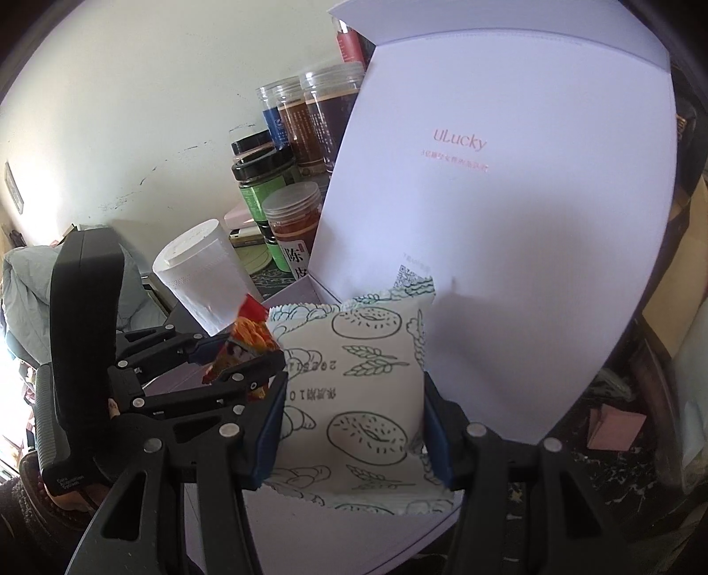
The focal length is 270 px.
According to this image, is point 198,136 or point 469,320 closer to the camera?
point 469,320

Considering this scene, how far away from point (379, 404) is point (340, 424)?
15 mm

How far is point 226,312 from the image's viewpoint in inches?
9.26

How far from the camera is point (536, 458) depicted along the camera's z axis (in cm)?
6.2

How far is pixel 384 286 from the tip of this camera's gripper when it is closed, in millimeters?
70

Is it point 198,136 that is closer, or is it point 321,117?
point 321,117

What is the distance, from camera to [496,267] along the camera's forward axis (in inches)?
4.50

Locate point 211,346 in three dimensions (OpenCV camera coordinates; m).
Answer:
(-0.099, 0.028, 0.173)

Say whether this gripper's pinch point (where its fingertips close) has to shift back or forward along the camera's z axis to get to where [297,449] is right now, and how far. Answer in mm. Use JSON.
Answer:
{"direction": "back", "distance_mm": 41}

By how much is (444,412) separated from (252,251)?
40.3 centimetres

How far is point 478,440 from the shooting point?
70 mm

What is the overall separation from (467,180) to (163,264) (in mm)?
244

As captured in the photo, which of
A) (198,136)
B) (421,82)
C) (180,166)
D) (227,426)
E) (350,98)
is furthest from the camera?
(180,166)

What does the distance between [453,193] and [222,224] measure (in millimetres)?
501

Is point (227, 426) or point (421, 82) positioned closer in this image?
point (227, 426)

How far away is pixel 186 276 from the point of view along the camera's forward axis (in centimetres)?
19.9

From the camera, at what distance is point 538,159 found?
0.289 ft

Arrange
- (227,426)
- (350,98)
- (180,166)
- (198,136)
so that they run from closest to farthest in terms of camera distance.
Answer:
(227,426) < (350,98) < (198,136) < (180,166)

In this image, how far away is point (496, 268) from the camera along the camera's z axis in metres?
0.114

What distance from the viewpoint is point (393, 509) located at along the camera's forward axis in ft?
0.280

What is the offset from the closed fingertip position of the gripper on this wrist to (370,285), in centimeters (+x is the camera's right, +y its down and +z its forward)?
(1.2, -5.1, 5.6)

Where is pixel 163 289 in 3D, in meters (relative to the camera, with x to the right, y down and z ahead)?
(-0.628, -0.056, 0.750)

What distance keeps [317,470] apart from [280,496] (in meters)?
0.127

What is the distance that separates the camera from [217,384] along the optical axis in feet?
0.442

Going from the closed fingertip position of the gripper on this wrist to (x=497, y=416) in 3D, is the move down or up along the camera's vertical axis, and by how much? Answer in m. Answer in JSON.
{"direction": "down", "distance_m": 0.021}

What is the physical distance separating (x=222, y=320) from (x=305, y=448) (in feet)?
0.617

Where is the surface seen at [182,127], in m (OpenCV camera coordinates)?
(-0.305, -0.325, 0.342)
